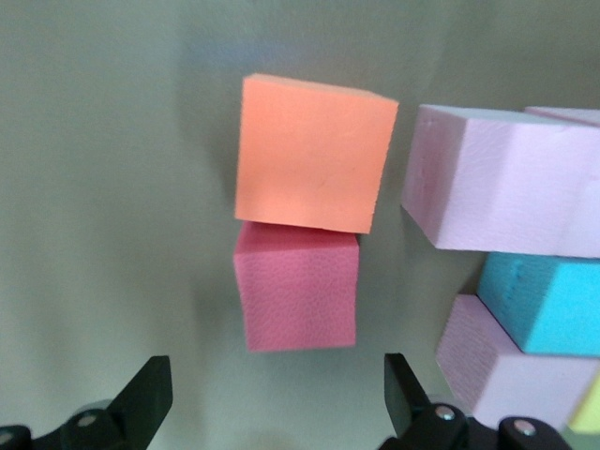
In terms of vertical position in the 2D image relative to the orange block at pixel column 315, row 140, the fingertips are further down.
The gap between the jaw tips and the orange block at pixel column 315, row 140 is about 97 mm.
